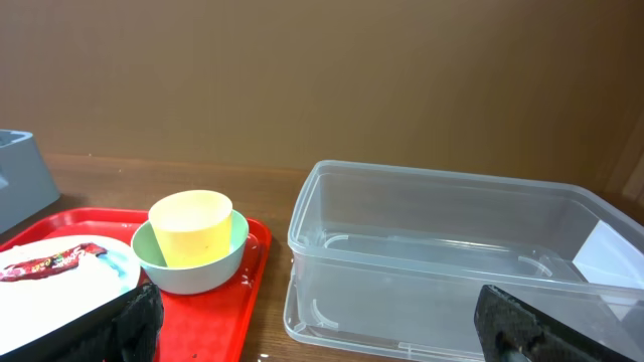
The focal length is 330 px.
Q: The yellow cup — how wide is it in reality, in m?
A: approximately 0.067 m
